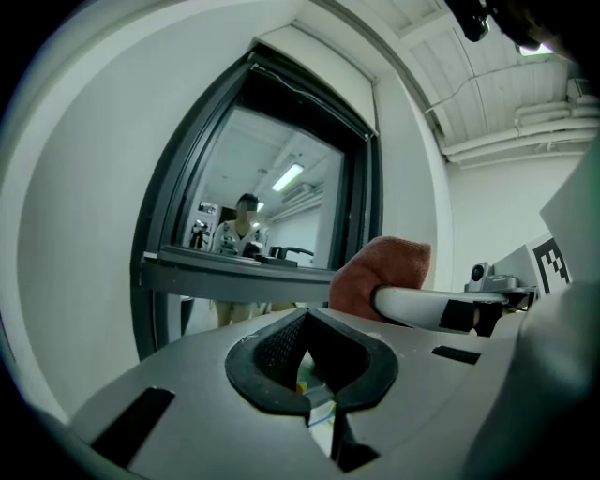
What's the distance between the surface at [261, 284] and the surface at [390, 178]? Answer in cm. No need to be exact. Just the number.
68

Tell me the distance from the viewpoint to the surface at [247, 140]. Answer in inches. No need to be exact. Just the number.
78

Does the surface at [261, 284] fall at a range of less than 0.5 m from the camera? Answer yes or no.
Yes

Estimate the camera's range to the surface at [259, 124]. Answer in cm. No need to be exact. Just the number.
167

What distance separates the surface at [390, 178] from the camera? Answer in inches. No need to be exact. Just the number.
22

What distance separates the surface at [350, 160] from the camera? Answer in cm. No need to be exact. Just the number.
72

